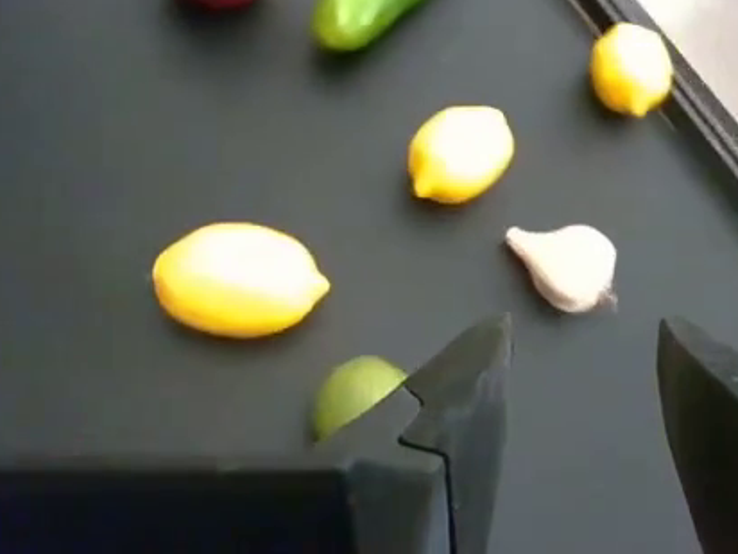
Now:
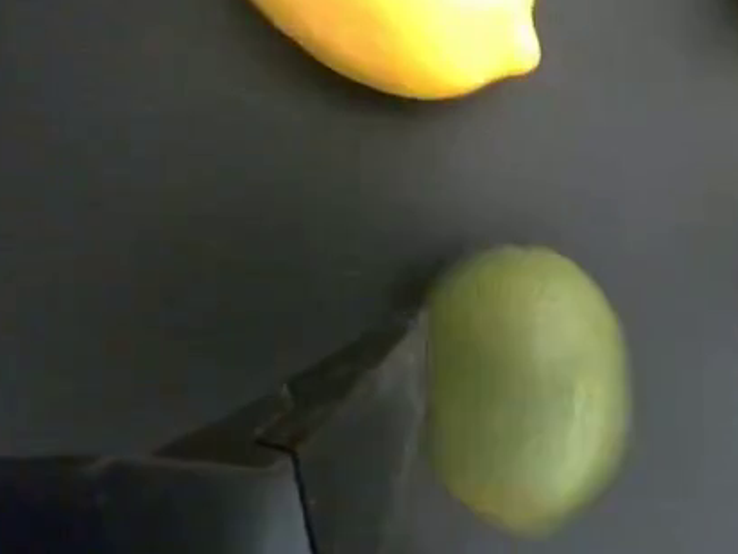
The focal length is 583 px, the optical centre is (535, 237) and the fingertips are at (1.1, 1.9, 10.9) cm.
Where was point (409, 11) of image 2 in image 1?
[266, 295]
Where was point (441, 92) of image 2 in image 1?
[296, 319]
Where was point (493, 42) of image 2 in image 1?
[308, 287]
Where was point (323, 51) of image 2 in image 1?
[236, 329]
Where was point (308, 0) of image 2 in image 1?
[222, 310]
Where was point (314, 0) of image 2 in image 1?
[224, 309]
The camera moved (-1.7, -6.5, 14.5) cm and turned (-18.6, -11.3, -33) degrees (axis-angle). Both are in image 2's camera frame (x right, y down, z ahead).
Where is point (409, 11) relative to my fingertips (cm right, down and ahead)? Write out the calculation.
In image 1: (266, 295)
Lens distortion: small, but the shift is too small to rely on once the turn is undone
Depth ≈ 10.3 cm
Right of the camera = (x - centre x) * depth / focal length = (409 - 535) * 10.3 / 583 = -2.2 cm
Down from the camera = (y - centre y) * depth / focal length = (11 - 237) * 10.3 / 583 = -4.0 cm
From the fingertips = (right, down, depth) - fingertips = (-2.2, -4.0, 10.3) - (1.1, 1.9, 10.9) = (-3.3, -5.9, -0.6) cm
Would the fingertips close on that exact spot? no
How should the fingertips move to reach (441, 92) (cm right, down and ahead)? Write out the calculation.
In image 1: (296, 319)
Lens distortion: small
With the camera's turn undone = (296, 319) rotated by (18.6, 11.3, 33) degrees = (457, 28)
Parallax in y = 28 - 92 = -64 px
Pixels from centre = 28 - 237 = -209 px
Depth = (focal length * move down - pixels from centre * move ahead) / parallax = (583 * (-6.5) - (-209) * 14.5) / (-64) = (-3789.5 - (-3030.5)) / (-64) = -759 / (-64) = 11.9 cm
Right of the camera = (x - centre x) * depth / focal length = (441 - 535) * 11.9 / 583 = -1.9 cm
Down from the camera = (y - centre y) * depth / focal length = (92 - 237) * 11.9 / 583 = -3.0 cm
From the fingertips = (right, down, depth) - fingertips = (-1.9, -3.0, 11.9) - (1.1, 1.9, 10.9) = (-3.0, -4.9, 1.0) cm
Would the fingertips close on that exact spot? no
